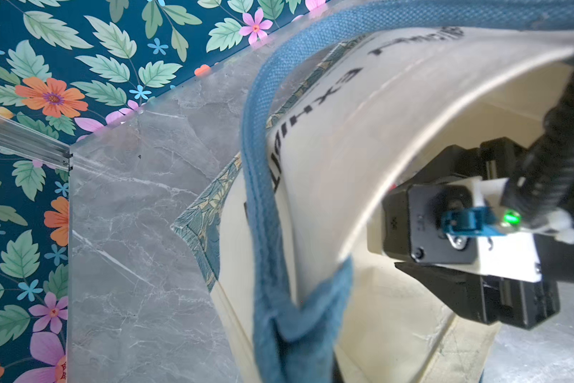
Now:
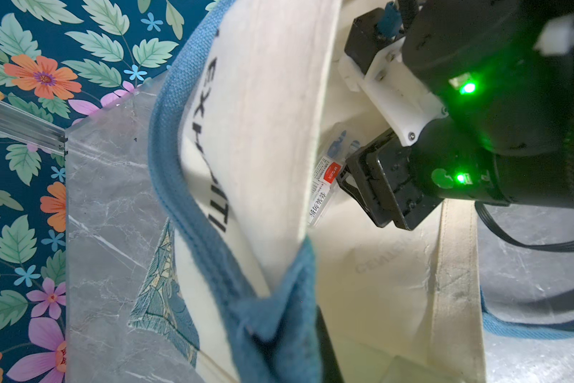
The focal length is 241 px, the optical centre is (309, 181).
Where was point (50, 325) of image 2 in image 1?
[51, 340]
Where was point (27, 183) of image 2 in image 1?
[32, 198]
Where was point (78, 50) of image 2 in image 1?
[86, 72]
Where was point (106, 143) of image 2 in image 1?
[110, 159]
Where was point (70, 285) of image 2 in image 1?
[72, 299]
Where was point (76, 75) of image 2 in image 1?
[84, 95]
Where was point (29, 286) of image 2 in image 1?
[32, 301]
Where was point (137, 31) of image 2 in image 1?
[143, 55]
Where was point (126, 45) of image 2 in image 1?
[133, 67]
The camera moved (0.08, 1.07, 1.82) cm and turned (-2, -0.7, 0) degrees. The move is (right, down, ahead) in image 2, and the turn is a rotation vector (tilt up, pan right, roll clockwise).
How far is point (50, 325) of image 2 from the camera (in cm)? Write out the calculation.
Same point in image 1: (51, 340)
Lens distortion: small, but non-square pixels can throw off triangulation
Depth by eye ≈ 38.2 cm
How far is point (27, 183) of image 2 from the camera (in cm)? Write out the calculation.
Same point in image 1: (32, 198)
Lens distortion: small
With the camera's turn undone = (32, 198) rotated by (2, 0.7, 0) degrees = (39, 189)
Shift in x = 39 - 27 = 12 px
Pixels from centre = 39 - 309 = -270 px
Depth = (focal length · move right - pixels from centre · move ahead) / shift = (241 · 0.08 - (-270) · 1.82) / 12 = (19.28 - (-491.4)) / 12 = 510.68 / 12 = 42.6 cm
